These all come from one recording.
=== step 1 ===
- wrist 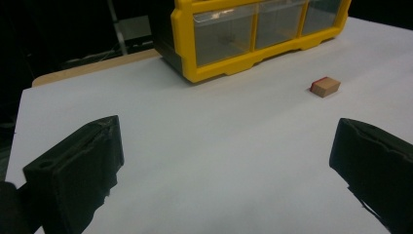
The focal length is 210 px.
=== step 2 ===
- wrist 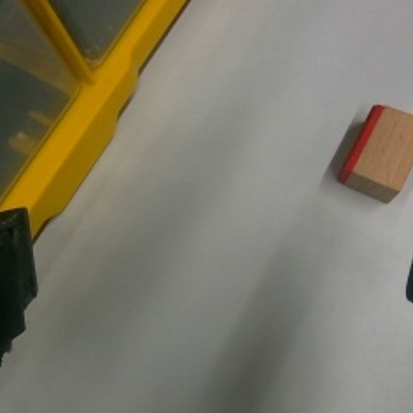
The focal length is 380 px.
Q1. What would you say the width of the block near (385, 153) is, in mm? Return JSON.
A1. {"estimate_mm": 24}

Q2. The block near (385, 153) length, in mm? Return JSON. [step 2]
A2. {"estimate_mm": 38}

